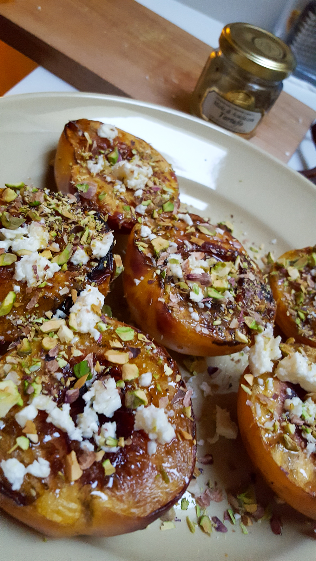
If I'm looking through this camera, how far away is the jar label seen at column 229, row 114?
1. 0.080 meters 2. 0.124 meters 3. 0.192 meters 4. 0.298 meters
4
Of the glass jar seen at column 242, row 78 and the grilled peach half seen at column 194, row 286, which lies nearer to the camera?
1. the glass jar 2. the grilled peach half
2
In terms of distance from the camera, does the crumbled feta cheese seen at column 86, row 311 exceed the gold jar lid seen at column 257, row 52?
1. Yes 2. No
2
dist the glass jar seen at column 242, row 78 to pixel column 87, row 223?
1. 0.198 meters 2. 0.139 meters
2
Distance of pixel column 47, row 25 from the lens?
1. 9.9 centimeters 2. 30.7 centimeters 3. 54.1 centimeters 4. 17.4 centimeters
2
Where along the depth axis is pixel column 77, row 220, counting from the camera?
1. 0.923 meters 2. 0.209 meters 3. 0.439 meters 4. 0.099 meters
2
